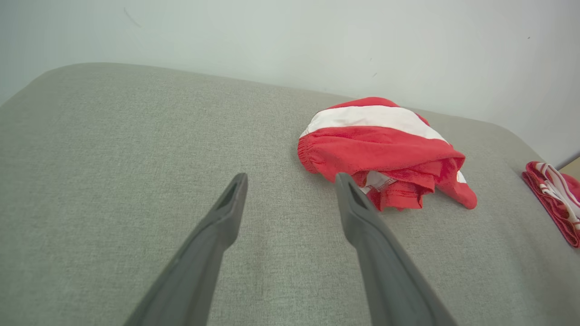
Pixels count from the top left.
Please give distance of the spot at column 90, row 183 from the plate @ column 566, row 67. I don't see a plate.
Tell me how far it is between the spot at column 326, row 241 and the spot at column 452, row 257. Just about 6.0 inches.
Who is nearer to the camera, the spot at column 451, row 61 or the spot at column 466, row 97? Pretty sure it's the spot at column 451, row 61.
Can the camera see the garment right now? Write 1 for yes and 0 for no. 1
